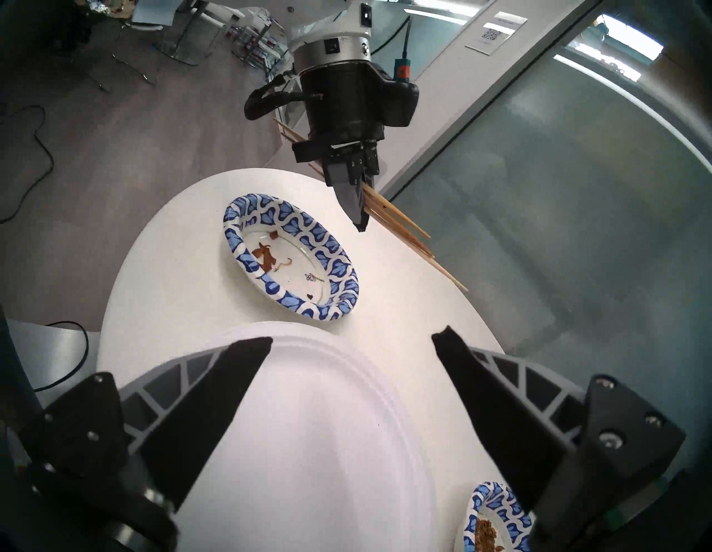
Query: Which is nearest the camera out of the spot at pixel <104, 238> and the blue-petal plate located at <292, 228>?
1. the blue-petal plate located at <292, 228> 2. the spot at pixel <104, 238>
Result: 1
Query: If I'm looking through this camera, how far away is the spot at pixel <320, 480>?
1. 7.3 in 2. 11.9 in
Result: 1
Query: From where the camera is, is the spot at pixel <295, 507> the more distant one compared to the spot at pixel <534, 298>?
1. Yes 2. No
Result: 2
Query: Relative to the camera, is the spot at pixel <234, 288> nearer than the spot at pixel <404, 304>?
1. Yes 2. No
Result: 1
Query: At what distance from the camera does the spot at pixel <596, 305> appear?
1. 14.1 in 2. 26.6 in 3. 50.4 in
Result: 2
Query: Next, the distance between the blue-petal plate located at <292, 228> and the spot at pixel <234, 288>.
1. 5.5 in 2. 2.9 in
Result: 1
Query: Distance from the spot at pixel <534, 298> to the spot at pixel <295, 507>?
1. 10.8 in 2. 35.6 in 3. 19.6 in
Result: 2
